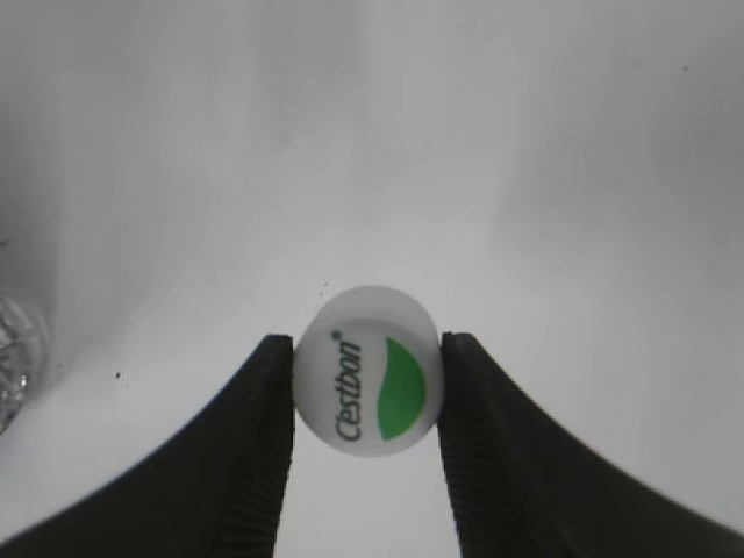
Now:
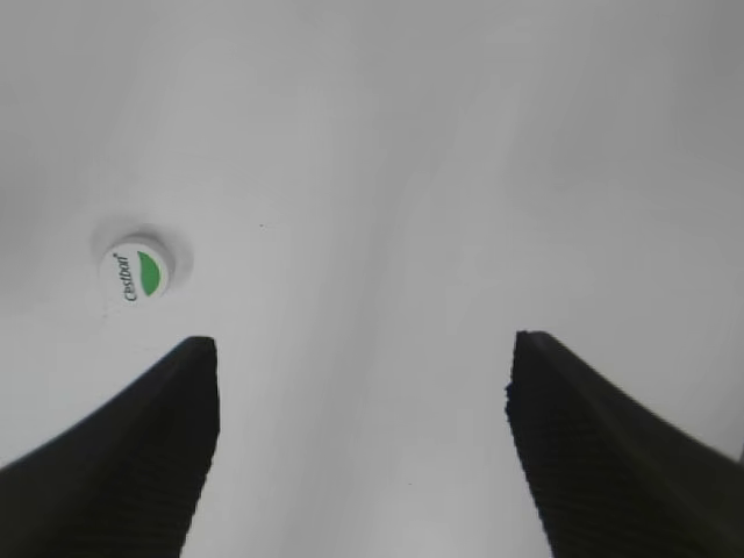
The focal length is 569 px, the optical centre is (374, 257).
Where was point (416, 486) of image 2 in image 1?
out of view
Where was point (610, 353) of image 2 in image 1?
out of view
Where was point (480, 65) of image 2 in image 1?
out of view
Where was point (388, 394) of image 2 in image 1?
out of view
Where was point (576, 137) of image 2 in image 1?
out of view
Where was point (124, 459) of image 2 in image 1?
on the gripper
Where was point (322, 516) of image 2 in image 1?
out of view
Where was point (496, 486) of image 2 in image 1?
out of view
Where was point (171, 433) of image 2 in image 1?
on the gripper
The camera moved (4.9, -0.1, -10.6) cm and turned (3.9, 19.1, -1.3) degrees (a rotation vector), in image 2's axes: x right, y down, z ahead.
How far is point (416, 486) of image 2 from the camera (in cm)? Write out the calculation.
Match in image 1: out of view, so can't triangulate
Depth by eye: about 33.2 cm
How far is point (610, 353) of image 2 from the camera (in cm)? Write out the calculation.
Match in image 1: out of view, so can't triangulate
Depth by eye: about 32.9 cm
